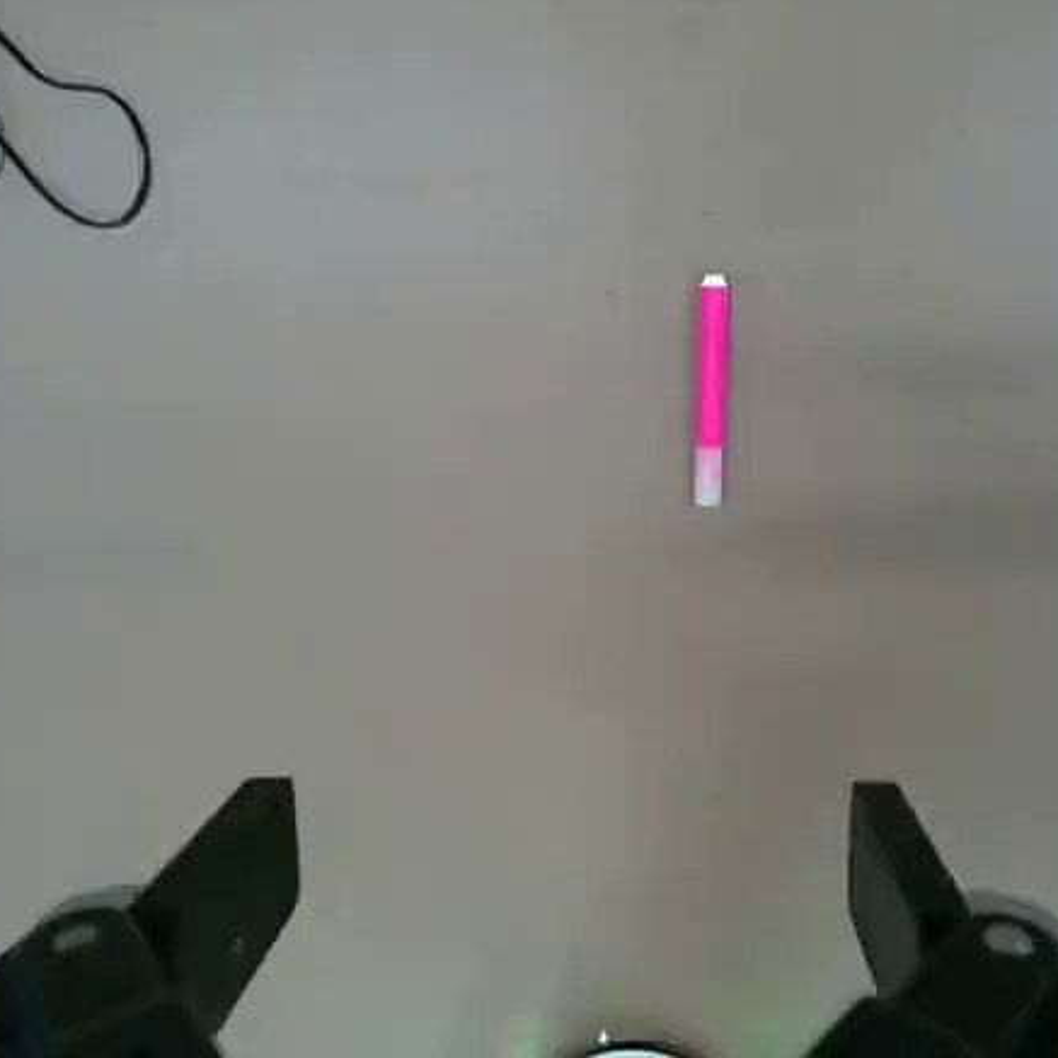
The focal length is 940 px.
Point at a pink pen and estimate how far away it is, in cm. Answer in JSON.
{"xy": [710, 386], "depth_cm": 54.3}
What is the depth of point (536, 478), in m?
0.569
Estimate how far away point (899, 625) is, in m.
0.582
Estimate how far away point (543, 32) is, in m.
0.507
